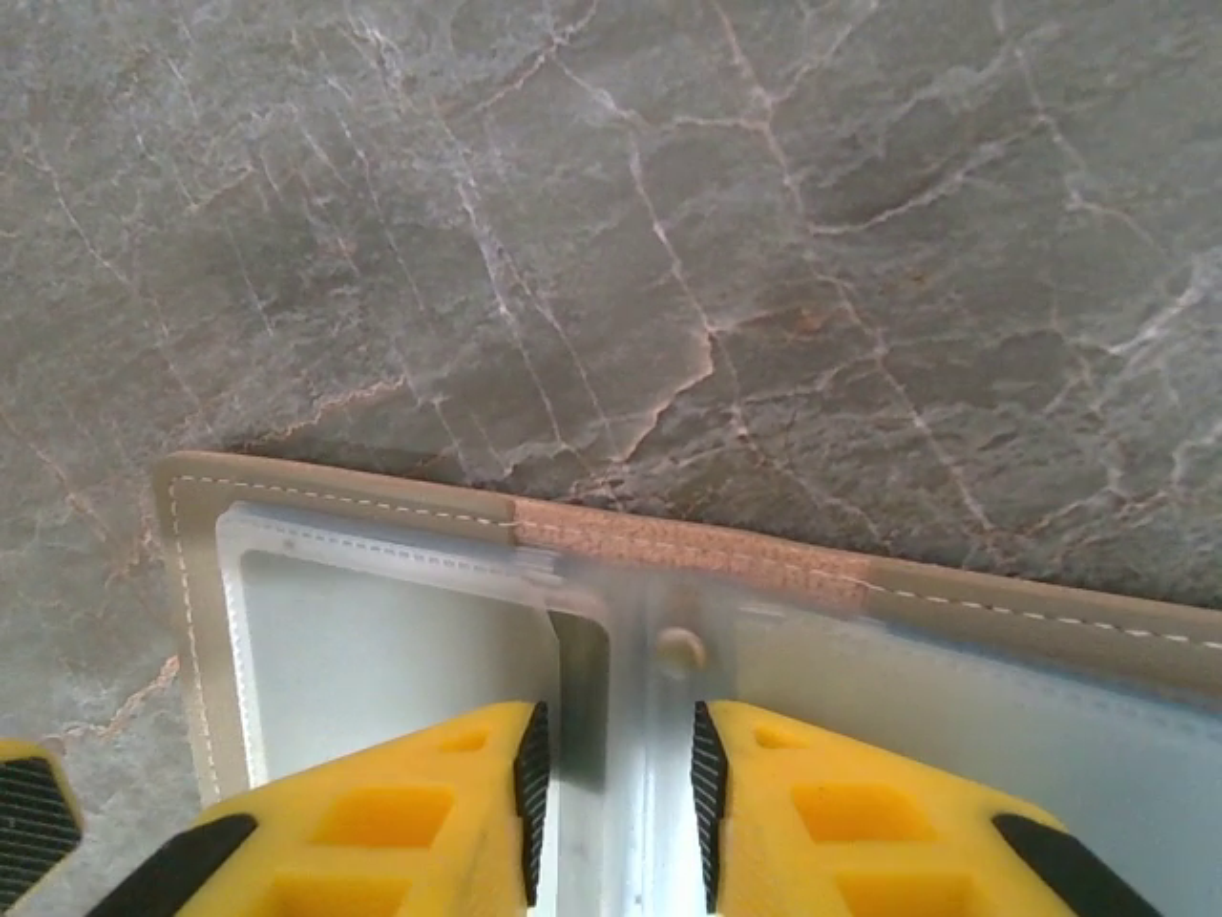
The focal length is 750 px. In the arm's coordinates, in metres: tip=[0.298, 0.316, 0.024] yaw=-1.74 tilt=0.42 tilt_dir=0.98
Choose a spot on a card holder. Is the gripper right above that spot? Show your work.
Card holder: at (695, 553)
Spot straight below the gripper: (626, 725)
Error right in the image: about 0.007 m
Error up in the image: about 0.024 m
Image right, in the arm's axes = (cos(yaw), sin(yaw)) = (cos(-1.74), sin(-1.74)) = (-0.168, -0.986)
Image up, in the arm's axes = (-sin(yaw), cos(yaw)) = (0.986, -0.168)
Move = error right * image right + error up * image up = 0.007 * (-0.168, -0.986) + 0.024 * (0.986, -0.168) = (0.022, -0.011) m
Goal = tip + move = (0.298, 0.316) + (0.022, -0.011) = (0.320, 0.305) m
Length of the move = sqrt(0.022^2 + (-0.011)^2) = 0.025 m
Lined up (within 0.02 m)? 0.025 >= 0.02, so no
